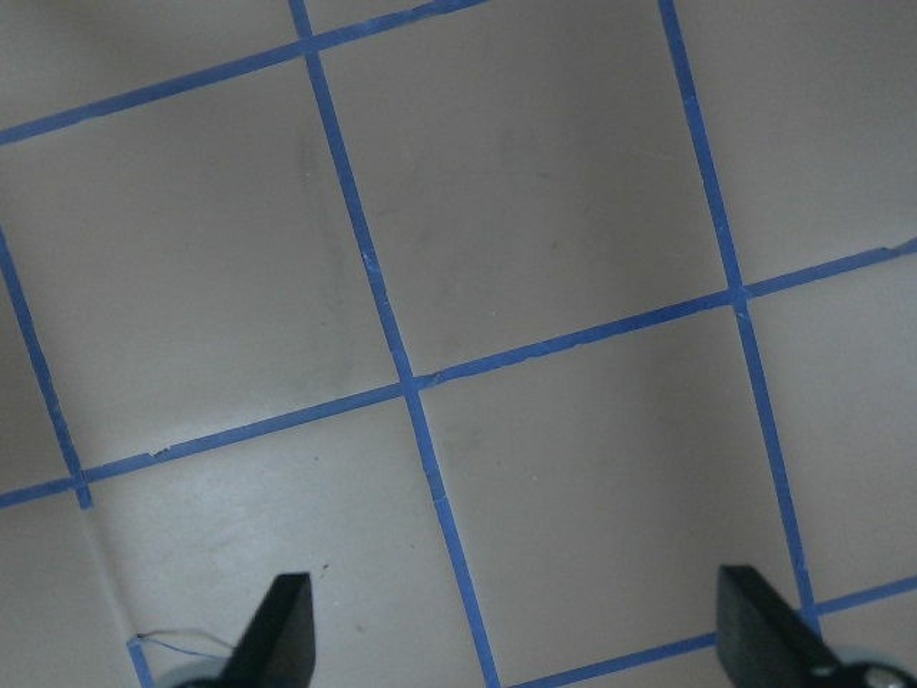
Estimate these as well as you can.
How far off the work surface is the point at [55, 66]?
Its height is 0.0 cm.
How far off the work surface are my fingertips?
The tips are 31.0 cm up.
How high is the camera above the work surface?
The camera is at 46.4 cm.
